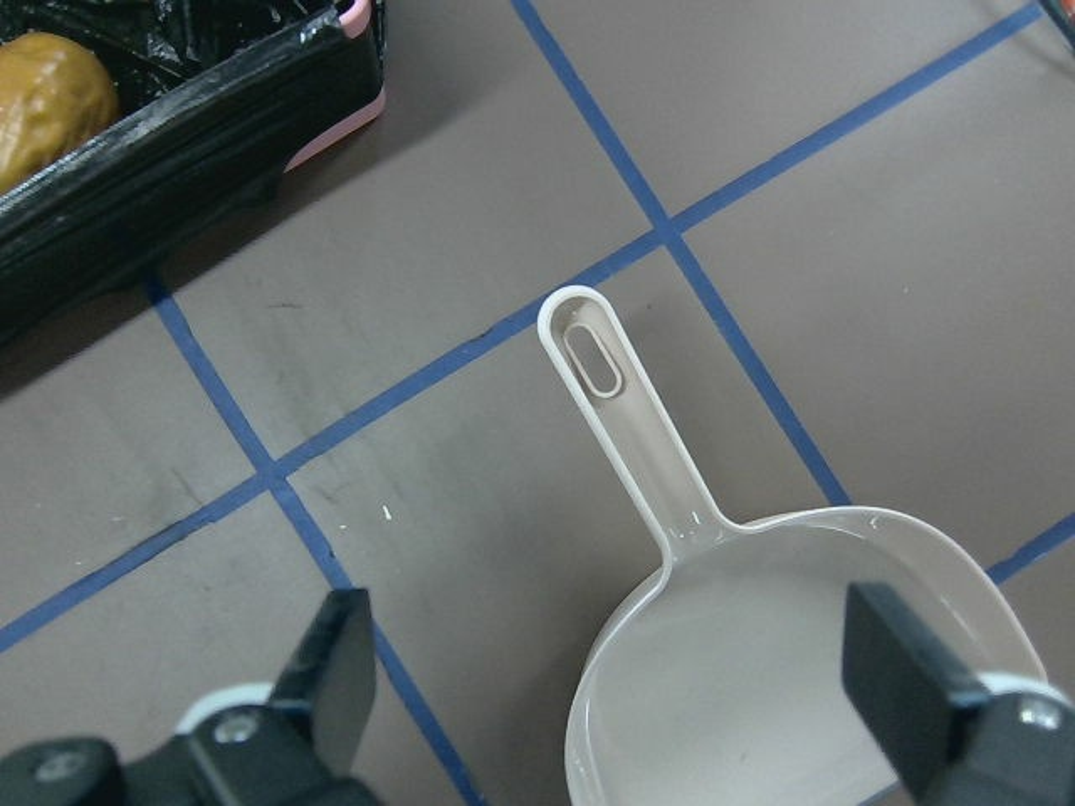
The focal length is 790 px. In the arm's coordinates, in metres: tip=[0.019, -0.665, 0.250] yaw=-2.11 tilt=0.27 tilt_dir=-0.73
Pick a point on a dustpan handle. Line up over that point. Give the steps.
Dustpan handle: pixel (588, 345)
Going straight down, the gripper lands at: (560, 504)
Gap right in the picture ~ 0.015 m
Gap up in the picture ~ 0.081 m
Picture right, in the arm's axes = (cos(yaw), sin(yaw)) = (cos(-2.11), sin(-2.11)) = (-0.513, -0.858)
Picture up, in the arm's axes = (-sin(yaw), cos(yaw)) = (0.858, -0.513)
Move = gap right * picture right + gap up * picture up = 0.015 * (-0.513, -0.858) + 0.081 * (0.858, -0.513) = (0.062, -0.054) m
Target = tip + move = (0.019, -0.665) + (0.062, -0.054) = (0.081, -0.719) m
Length of the move = sqrt(0.062**2 + (-0.054)**2) = 0.082 m
Lined up before the move (within 0.02 m)? 0.082 >= 0.02, so no
